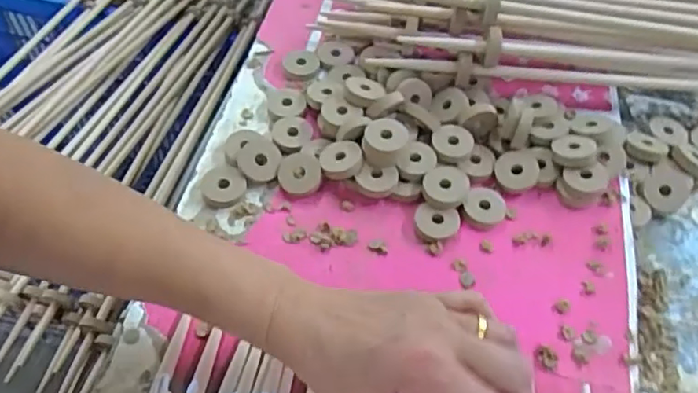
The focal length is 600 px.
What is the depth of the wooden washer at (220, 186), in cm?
48.5
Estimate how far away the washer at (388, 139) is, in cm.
48.8
